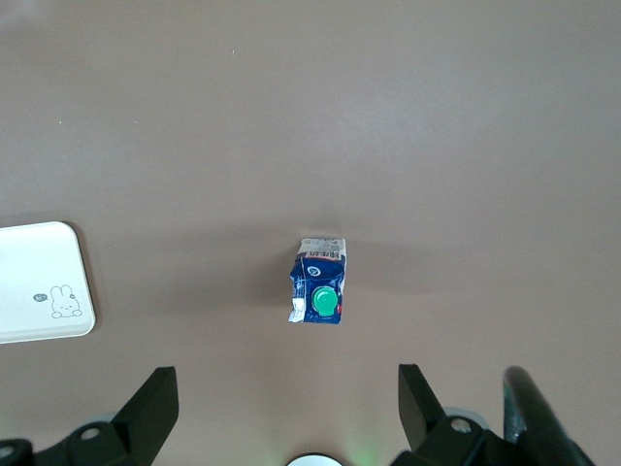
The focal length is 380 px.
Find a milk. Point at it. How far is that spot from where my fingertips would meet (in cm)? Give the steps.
Where the fingertips would meet: pixel (287, 371), depth ~ 16.4 cm
Milk: pixel (318, 281), depth ~ 47.5 cm
Forward = object depth - fingertip depth = 47.5 - 16.4 = 31.1 cm
Right of the fingertips ~ 1.9 cm
Down from the fingertips ~ -0.1 cm
Straight-line distance = sqrt(forward**2 + right**2 + down**2) = sqrt(31.1**2 + 1.9**2 + (-0.1)**2) = 31.2 cm
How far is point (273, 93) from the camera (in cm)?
61.8
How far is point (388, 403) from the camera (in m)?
0.707
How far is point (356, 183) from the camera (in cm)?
63.7
